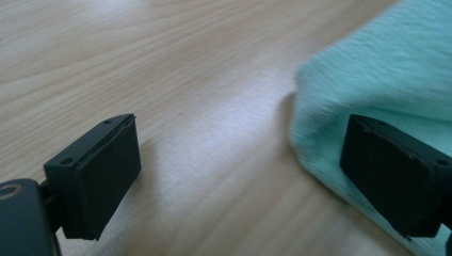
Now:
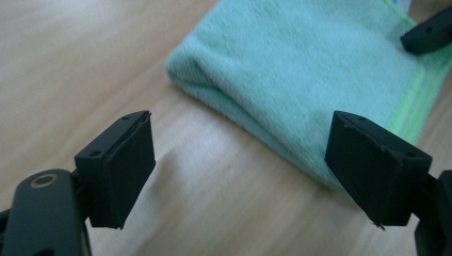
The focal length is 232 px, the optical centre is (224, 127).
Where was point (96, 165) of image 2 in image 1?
on the gripper
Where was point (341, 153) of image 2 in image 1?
on the gripper
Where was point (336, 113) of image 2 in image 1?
on the gripper
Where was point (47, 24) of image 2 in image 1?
[138, 66]
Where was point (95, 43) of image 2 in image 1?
[198, 99]
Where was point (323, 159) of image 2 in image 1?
moved
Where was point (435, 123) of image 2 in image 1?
out of view
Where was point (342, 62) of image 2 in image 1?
out of view
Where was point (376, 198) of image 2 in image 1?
on the gripper
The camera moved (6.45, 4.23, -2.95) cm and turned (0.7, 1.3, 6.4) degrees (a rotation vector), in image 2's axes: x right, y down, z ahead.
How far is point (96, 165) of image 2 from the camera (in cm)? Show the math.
In image 1: it moves with the camera, so can't triangulate
Estimated depth ≈ 6.4 cm
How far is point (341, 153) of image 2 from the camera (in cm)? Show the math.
In image 1: it moves with the camera, so can't triangulate
Estimated depth ≈ 8.8 cm
